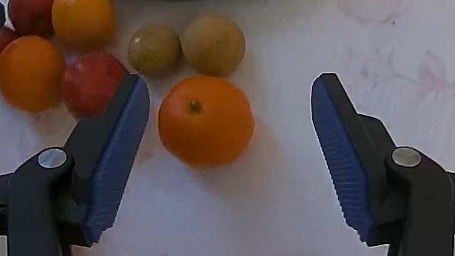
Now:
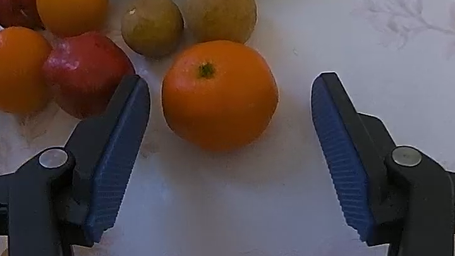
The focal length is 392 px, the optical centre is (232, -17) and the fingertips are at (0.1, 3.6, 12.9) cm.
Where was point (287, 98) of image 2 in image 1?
[264, 128]
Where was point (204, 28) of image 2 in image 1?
[198, 63]
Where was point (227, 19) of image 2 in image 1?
[218, 58]
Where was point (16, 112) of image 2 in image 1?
[29, 112]
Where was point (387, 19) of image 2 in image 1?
[361, 64]
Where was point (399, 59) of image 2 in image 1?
[366, 102]
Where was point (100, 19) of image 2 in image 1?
[107, 36]
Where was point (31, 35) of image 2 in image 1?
[45, 46]
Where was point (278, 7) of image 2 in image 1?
[267, 43]
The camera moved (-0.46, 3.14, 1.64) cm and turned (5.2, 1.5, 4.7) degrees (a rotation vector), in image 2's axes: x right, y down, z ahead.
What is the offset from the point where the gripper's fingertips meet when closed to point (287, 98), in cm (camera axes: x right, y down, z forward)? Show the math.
In image 1: (264, 128)
Lens distortion: small
Without the rotation = (264, 128) rotated by (-5.2, -1.5, -4.7) degrees = (268, 167)
Disparity in y = 167 − 98 = 69 px
Pixels from centre = 167 − (-17) = 184 px
Depth = (focal length × move down − pixels from centre × move ahead) ÷ disparity = (392 × 3.14 − 184 × 1.64) ÷ 69 = (1230.88 − 301.76) ÷ 69 = 929.12 ÷ 69 = 13.5 cm
Right of the camera ≈ 1.9 cm
Down from the camera ≈ 4.1 cm
Offset = (right, down, depth) − fingertips = (1.9, 4.1, 13.5) − (0.1, 3.6, 12.9) = (1.8, 0.5, 0.6) cm
Between the fingers? yes
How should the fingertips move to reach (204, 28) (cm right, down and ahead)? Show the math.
In image 1: (198, 63)
Lens distortion: small
Without the rotation = (198, 63) rotated by (-5.2, -1.5, -4.7) degrees = (195, 104)
Disparity in y = 104 − 28 = 76 px
Pixels from centre = 104 − (-17) = 121 px
Depth = (focal length × move down − pixels from centre × move ahead) ÷ disparity = (392 × 3.14 − 121 × 1.64) ÷ 76 = (1230.88 − 198.44) ÷ 76 = 1032.44 ÷ 76 = 13.6 cm
Right of the camera = (x − centre x) × depth ÷ focal length = (204 − 232) × 13.6 ÷ 392 = -1.0 cm
Down from the camera = (y − centre y) × depth ÷ focal length = (28 − (-17)) × 13.6 ÷ 392 = 1.6 cm
Offset = (right, down, depth) − fingertips = (-1.0, 1.6, 13.6) − (0.1, 3.6, 12.9) = (-1.1, -2.0, 0.7) cm
Between the fingers? no
